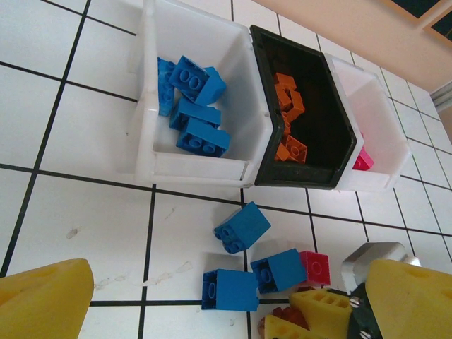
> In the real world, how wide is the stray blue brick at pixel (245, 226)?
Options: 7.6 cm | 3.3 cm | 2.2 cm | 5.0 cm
3.3 cm
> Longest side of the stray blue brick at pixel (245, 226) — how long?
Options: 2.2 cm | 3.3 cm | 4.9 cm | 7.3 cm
4.9 cm
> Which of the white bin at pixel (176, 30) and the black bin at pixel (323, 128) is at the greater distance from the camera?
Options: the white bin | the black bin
the black bin
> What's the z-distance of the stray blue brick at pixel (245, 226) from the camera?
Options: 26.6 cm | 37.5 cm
26.6 cm
